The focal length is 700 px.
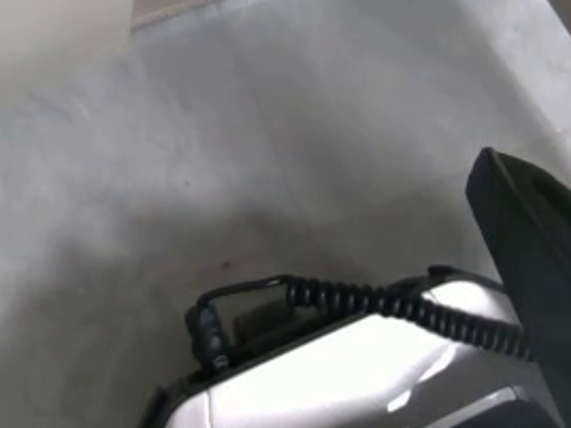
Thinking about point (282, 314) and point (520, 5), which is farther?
point (520, 5)

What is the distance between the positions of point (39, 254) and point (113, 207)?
0.087m

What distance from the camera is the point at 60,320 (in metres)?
0.660

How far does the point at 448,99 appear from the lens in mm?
808

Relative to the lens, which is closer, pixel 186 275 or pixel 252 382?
pixel 252 382

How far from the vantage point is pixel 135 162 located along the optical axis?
69.3 cm

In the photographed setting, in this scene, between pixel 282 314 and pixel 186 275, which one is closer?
pixel 282 314

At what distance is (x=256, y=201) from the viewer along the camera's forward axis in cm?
73.3

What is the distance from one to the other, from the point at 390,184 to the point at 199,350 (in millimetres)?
348

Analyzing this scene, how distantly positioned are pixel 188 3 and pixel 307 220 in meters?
0.274

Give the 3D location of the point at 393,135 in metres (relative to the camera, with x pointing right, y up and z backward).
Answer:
(0.112, 0.086, -0.785)

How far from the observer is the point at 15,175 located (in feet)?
2.134

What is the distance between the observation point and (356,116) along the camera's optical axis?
774 millimetres

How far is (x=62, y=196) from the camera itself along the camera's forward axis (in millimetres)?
666

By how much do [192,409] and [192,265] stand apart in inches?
9.84

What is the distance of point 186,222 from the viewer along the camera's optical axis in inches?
27.84

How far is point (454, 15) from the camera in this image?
2.676 feet

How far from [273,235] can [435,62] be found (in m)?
0.268

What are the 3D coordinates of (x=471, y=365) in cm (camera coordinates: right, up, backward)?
(12.7, -10.5, -51.5)

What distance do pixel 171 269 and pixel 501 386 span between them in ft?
1.071

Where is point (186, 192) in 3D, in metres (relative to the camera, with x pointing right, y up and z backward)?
(-0.103, 0.022, -0.709)
